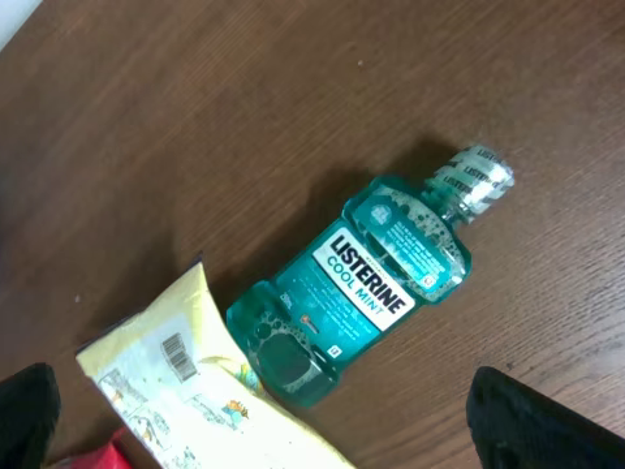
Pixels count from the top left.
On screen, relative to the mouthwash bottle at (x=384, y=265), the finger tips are lower.
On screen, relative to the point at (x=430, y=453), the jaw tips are higher.
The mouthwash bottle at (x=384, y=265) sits 149 mm from the gripper's fingertips.
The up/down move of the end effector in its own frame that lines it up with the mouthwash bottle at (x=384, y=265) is 39 mm down.
